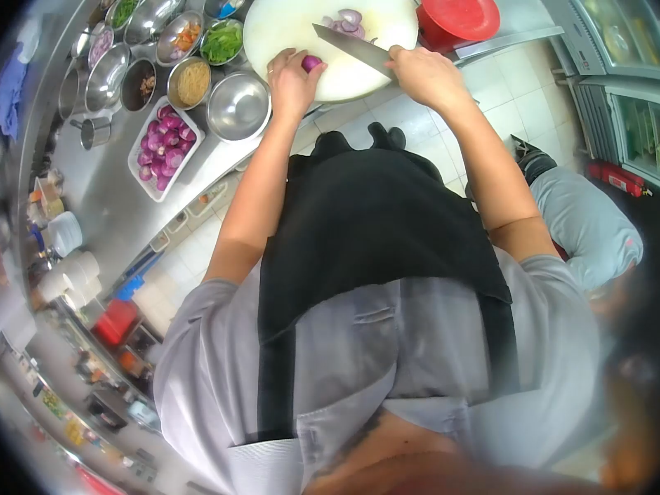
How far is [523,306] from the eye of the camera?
0.521 feet

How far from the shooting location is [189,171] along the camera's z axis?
0.619m

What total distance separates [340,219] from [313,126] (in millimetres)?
1182

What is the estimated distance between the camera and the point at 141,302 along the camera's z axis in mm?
1846

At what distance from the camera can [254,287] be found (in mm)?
227

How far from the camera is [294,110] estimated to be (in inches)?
14.85

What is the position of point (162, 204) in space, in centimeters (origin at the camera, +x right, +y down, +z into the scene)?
(-52.8, -12.7, 66.4)

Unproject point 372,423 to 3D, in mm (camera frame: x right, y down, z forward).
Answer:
(26, 119, 138)

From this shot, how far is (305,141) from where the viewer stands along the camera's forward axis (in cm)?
115.2

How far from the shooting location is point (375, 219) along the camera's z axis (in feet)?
0.841

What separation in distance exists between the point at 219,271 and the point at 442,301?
12.06 inches

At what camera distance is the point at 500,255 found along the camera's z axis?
0.693 feet

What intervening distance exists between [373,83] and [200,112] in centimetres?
44.8

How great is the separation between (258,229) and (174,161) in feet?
1.250

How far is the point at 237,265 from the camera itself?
0.360m

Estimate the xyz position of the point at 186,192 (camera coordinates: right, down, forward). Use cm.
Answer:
(-42.7, -15.6, 65.2)
